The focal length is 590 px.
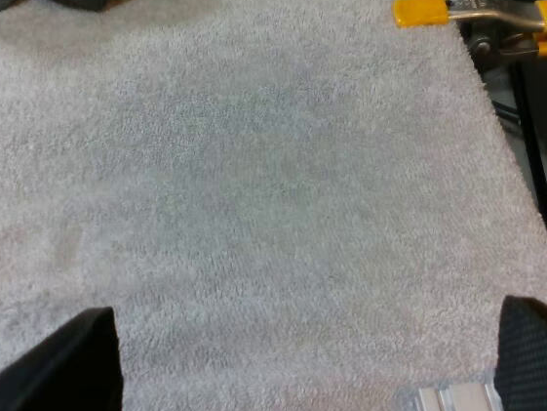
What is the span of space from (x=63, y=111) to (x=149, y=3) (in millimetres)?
101

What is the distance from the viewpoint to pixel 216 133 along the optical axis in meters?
0.328

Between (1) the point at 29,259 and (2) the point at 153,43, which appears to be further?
(2) the point at 153,43

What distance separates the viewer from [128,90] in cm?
35.2

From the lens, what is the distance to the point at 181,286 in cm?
27.8

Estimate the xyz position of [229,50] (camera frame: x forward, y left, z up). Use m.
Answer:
(0.364, 0.027, 0.095)

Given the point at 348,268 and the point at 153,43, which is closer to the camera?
the point at 348,268

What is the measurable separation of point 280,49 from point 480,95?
11.9 cm

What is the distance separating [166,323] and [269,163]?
9.9 centimetres

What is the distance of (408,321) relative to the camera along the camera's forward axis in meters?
0.261

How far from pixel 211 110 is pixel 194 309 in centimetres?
12.1

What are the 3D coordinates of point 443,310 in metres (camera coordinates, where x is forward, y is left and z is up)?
(0.262, -0.075, -0.046)

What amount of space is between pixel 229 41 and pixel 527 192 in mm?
194

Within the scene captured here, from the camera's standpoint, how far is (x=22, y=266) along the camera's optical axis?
28.9 cm

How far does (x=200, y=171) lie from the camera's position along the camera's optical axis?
31.5 cm

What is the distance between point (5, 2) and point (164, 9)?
10.9 centimetres

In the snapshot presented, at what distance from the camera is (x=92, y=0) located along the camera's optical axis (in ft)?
1.271

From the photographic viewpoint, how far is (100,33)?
382 millimetres

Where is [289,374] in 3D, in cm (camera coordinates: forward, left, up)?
(25.2, -0.7, -7.1)

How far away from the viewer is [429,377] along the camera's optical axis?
24.8 cm

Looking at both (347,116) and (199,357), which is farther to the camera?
(347,116)
